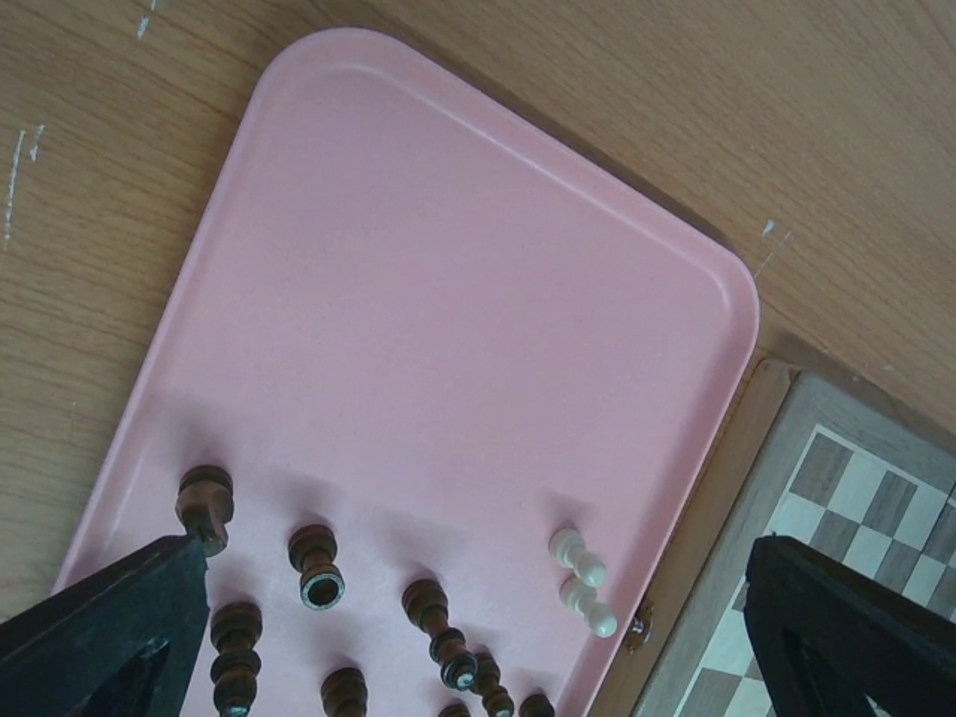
**Question:** Side of the chequered wooden board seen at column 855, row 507 with respect to the end effector: left or right?
**Answer:** Right.

**Question:** What depth would a depth sensor at the camera report for the pink tray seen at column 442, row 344 in inches?
**Answer:** 8.5 in.

**Question:** Looking down from my wrist, is the pink tray off to my left?
**Answer:** Yes.

**Question:** How far ahead of your fingertips is the chequered wooden board, counting only the way the gripper faces in inches?
**Answer:** 6.3 in.

